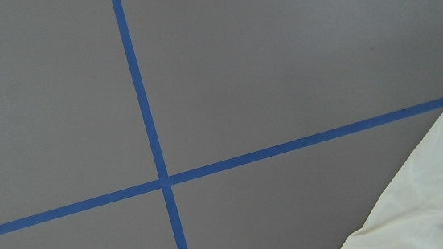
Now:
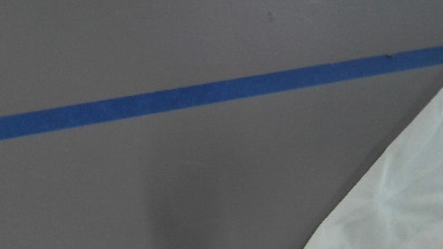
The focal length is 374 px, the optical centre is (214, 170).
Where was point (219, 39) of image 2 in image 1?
[319, 114]
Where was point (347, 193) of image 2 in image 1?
[393, 177]
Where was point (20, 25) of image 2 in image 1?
[236, 121]
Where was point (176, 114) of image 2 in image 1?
[304, 149]
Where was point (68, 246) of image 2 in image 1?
[265, 211]
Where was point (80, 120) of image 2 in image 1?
[264, 156]
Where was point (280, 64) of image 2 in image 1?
[349, 121]
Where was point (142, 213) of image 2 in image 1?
[295, 194]
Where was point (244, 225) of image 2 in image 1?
[343, 197]
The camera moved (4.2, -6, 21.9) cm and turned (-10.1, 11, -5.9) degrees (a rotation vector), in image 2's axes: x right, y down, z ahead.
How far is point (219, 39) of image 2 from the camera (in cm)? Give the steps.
Match in image 1: (319, 114)
Lens distortion: small
Corrected for the turn = (319, 114) rotated by (10.1, -11, 5.9) degrees = (256, 55)
Parallax in x = 256 - 219 = 37 px
Pixels from centre = 256 - 214 = 42 px
Depth = (focal length * move right - pixels from centre * move ahead) / parallax = (374 * 4.2 - 42 * 21.9) / 37 = (1570.8 - 919.8) / 37 = 651 / 37 = 17.6 cm
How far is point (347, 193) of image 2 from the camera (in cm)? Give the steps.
Match in image 1: (393, 177)
Lens distortion: small
Corrected for the turn = (393, 177) rotated by (10.1, -11, 5.9) degrees = (314, 126)
Parallax in y = 126 - 193 = -67 px
Pixels from centre = 126 - 170 = -44 px
Depth = (focal length * move down - pixels from centre * move ahead) / parallax = (374 * (-6) - (-44) * 21.9) / (-67) = (-2244 - (-963.6)) / (-67) = -1280.4 / (-67) = 19.1 cm
